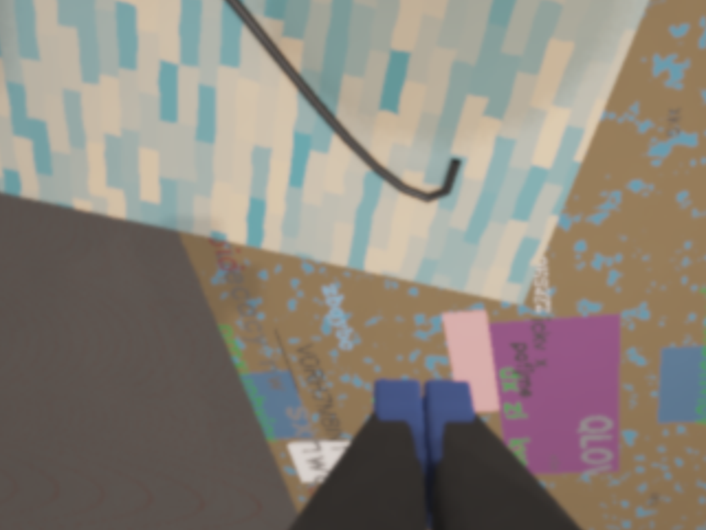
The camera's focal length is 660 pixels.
please estimate depth for the point at (x=273, y=517)
In centimetres, please. Answer in a sentence. -> The point at (x=273, y=517) is at a depth of 218.6 cm.
Verify: the point at (x=295, y=306) has smaller depth from the camera than the point at (x=49, y=297). -> yes
Tell me which of the point at (x=227, y=297) and the point at (x=221, y=454) is more distant from the lens. Answer in a sentence. -> Of the point at (x=227, y=297) and the point at (x=221, y=454), the one with the larger depth is the point at (x=221, y=454).
I'd like the distance from the camera to the point at (x=172, y=58). In centimetres, please. Answer in a sentence. -> The depth at the point at (x=172, y=58) is 29.7 cm.
Estimate how far from the lens the point at (x=423, y=155) is. In centimetres, please. Answer in a sentence. -> Measured from the camera, the point at (x=423, y=155) is 30.8 cm away.
how far is the point at (x=172, y=58) from the point at (x=221, y=454) in real life
In centimetres, please. Answer in a sentence. -> The distance from the point at (x=221, y=454) to the point at (x=172, y=58) is 186.9 cm.
